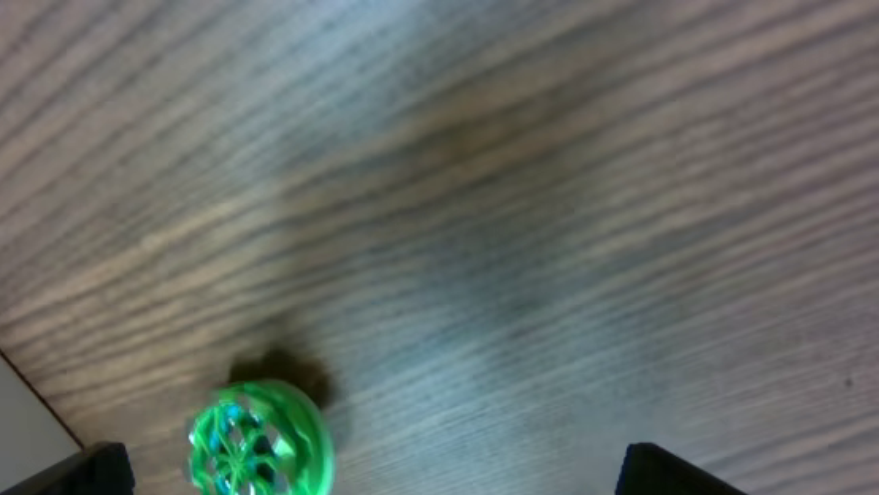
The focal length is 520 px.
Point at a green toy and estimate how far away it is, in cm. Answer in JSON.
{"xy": [261, 459], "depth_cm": 16.9}
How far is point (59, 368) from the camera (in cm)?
20.4
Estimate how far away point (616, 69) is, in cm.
14.1
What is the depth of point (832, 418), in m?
0.178
